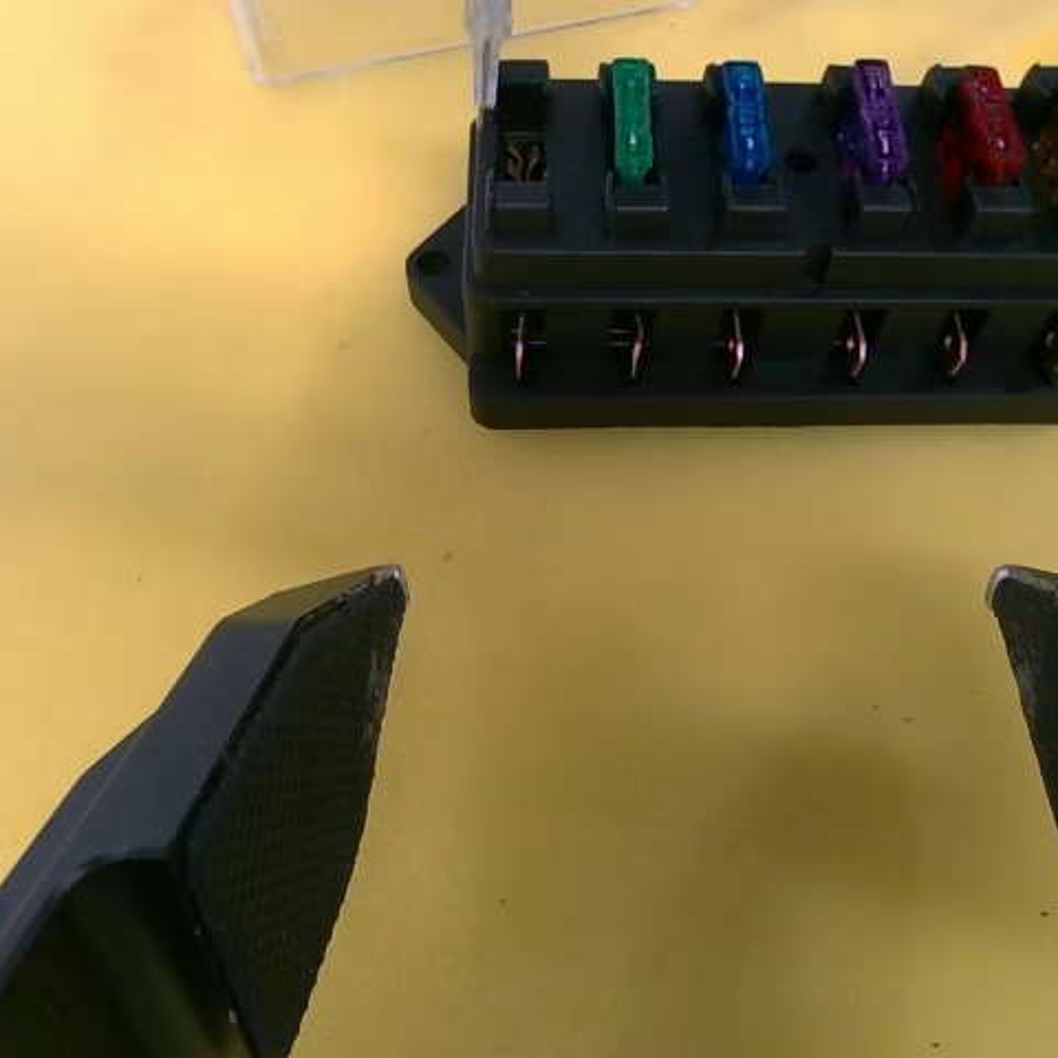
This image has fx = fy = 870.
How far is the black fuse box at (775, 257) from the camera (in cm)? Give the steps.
Real size: about 5.0 cm
Opposite edges: (775, 84), (775, 424)
Size in the image = 424 - 84 = 340 px
Depth = focal length * real size / size in the image = 870 * 5.0 / 340 = 12.8 cm
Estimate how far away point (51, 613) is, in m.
0.114
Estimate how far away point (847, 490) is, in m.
0.131
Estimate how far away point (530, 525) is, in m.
0.126
